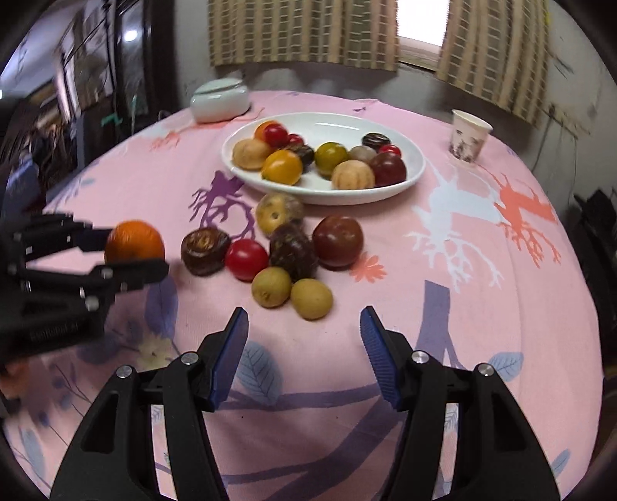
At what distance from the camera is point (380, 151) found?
0.277 meters

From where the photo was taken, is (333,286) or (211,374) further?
(333,286)

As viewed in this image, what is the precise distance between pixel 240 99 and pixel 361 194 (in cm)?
40.1

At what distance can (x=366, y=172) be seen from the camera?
0.208 meters

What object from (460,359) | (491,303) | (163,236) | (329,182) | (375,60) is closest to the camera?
(460,359)

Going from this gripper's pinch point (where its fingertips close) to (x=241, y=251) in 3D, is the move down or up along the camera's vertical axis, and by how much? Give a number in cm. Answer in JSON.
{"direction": "up", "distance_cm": 3.7}

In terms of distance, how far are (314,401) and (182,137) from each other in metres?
0.471

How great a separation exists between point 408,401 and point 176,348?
0.473 ft

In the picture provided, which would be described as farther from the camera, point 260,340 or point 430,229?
point 430,229

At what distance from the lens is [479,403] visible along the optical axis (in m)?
0.047

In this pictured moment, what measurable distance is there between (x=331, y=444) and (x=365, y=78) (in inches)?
44.10

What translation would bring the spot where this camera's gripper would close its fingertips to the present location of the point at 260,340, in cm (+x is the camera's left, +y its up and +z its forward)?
(3.0, -2.1, 1.6)

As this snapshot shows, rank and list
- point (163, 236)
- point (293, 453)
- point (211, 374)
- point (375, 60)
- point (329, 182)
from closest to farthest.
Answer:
point (211, 374) → point (293, 453) → point (163, 236) → point (329, 182) → point (375, 60)

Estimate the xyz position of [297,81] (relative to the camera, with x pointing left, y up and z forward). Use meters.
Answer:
(0.036, 0.801, 0.911)

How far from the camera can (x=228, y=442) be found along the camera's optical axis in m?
0.099

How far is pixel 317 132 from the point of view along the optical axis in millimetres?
346

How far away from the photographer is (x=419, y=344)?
0.459 ft

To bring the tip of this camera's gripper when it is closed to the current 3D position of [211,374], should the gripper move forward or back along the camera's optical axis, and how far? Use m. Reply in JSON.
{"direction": "back", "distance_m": 0.060}

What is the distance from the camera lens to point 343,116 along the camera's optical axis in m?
0.351

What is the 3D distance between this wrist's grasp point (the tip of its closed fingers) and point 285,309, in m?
0.034

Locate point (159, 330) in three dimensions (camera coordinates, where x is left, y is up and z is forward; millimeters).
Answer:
(107, -58, 143)

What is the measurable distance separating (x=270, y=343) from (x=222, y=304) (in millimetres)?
46

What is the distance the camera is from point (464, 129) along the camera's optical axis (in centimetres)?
26.9

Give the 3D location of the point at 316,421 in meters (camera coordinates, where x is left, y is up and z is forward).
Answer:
(-0.006, -0.097, 0.110)

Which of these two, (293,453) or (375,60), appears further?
(375,60)

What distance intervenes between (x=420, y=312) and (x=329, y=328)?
0.068 m

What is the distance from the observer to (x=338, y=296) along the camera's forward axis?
0.167 metres
